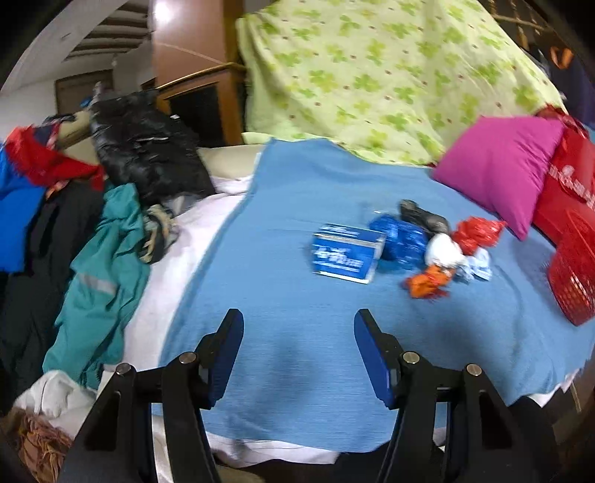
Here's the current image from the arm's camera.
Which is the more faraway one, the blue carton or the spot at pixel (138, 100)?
spot at pixel (138, 100)
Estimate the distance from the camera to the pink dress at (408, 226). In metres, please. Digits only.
Pink dress not visible
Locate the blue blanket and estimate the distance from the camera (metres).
(297, 304), 0.29 meters
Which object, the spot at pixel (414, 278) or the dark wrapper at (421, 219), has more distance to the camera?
dark wrapper at (421, 219)
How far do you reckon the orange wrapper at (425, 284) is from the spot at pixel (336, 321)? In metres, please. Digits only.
0.13
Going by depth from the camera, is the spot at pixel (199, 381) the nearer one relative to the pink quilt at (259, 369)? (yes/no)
No pink quilt visible
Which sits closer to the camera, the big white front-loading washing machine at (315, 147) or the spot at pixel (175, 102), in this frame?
Not in frame
